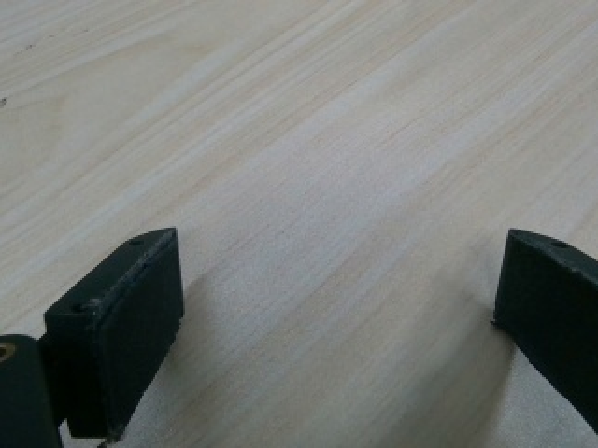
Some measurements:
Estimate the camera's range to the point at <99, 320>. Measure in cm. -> 6.3 cm.
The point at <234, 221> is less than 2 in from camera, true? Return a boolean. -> False
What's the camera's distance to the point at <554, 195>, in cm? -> 12.6 cm.
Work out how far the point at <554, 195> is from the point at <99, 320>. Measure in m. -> 0.130 m.
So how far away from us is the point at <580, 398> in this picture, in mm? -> 70 mm.
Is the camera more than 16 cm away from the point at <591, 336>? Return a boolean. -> False
